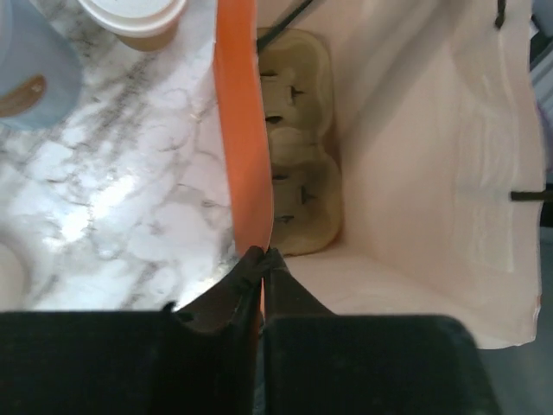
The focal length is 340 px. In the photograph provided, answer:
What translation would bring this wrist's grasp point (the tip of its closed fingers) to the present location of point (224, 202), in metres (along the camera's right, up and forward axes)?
(-0.054, 0.029, 0.229)

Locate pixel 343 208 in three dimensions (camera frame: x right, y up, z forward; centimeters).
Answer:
(6.9, 0.3, 36.1)

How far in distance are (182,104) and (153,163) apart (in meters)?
0.070

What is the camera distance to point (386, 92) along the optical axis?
0.279 m

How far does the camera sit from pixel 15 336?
33 millimetres

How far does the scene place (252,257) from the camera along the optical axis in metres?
0.128

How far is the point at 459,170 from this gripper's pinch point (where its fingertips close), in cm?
14.9

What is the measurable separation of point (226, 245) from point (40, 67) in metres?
0.231

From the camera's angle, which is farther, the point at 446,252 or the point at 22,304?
the point at 22,304

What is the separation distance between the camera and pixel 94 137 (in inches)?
13.34

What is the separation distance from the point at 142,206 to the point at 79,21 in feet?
0.618

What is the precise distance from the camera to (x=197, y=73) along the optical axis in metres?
0.357

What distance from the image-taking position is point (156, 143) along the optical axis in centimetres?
35.4

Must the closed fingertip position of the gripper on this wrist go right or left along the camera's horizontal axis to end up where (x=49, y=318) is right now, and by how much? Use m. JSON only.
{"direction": "left", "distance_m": 0.017}

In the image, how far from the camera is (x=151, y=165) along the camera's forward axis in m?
0.355

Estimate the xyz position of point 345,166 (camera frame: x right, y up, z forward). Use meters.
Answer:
(0.069, 0.047, 0.353)

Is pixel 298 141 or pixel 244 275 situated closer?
pixel 244 275

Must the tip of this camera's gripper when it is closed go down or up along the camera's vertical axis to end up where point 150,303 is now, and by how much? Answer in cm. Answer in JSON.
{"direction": "down", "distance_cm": 8.2}

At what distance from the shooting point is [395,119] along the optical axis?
27.2 cm

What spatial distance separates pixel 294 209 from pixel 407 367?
0.322 metres

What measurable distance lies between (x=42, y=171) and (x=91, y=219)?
6.4 centimetres

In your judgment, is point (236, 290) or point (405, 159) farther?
point (405, 159)

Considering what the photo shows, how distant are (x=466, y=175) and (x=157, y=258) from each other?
303 millimetres

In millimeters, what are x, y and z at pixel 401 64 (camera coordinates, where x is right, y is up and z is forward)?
(95, 114, 259)

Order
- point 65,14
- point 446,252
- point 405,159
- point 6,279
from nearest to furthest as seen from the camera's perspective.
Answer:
point 446,252
point 405,159
point 6,279
point 65,14

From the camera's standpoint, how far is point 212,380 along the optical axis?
54 mm

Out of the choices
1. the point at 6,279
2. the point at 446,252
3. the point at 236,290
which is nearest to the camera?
the point at 236,290
